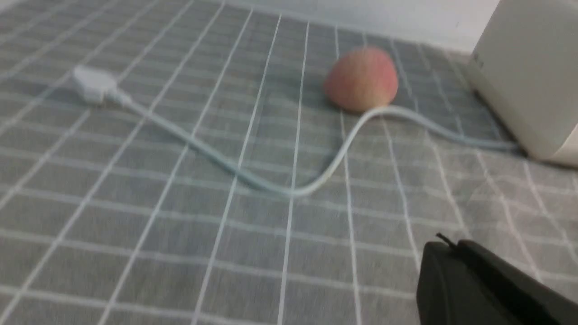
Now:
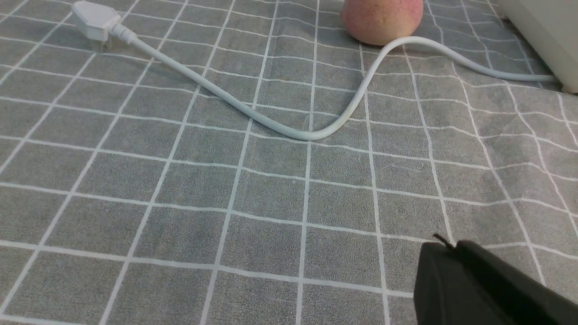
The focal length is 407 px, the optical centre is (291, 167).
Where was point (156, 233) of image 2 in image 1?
[138, 281]
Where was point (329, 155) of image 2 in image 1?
[310, 211]
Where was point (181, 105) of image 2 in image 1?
[170, 162]
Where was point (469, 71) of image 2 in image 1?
[442, 139]
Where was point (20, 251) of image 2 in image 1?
[2, 294]
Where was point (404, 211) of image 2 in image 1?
[381, 266]
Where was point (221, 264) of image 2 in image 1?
[201, 311]
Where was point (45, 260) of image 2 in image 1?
[27, 304]
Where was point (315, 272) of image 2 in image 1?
[293, 321]
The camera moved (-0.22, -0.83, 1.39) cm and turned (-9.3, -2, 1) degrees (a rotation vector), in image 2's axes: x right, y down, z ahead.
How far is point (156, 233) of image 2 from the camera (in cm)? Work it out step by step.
In image 1: (138, 281)
Lens distortion: small
Without the rotation = (138, 281) rotated by (9.3, 2, -1) degrees = (160, 214)
Parallax in y = 214 − 233 = -19 px
Pixels from centre = 214 − 167 = 47 px
Depth = (focal length × move down − pixels from centre × move ahead) / parallax = (407 × (-0.83) − 47 × 1.39) / (-19) = (-337.81 − 65.33) / (-19) = -403.14 / (-19) = 21.2 cm
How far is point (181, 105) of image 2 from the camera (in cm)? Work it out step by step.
In image 1: (170, 162)
Lens distortion: small
Without the rotation = (170, 162) rotated by (9.3, 2, -1) degrees = (183, 98)
Parallax in y = 98 − 105 = -7 px, too small to triangulate
Estimated depth ≈ 29.0 cm
